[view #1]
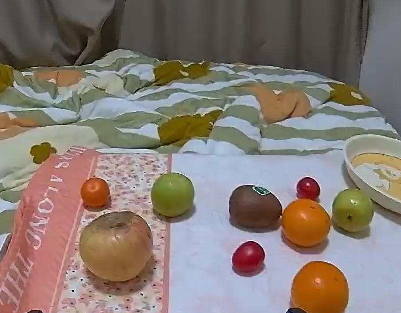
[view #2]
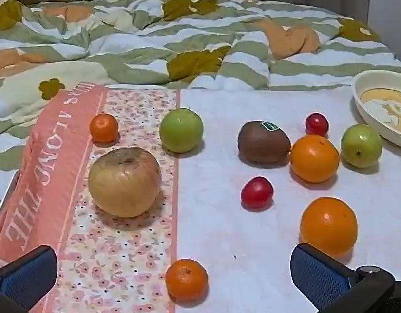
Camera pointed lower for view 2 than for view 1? yes
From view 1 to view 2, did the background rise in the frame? yes
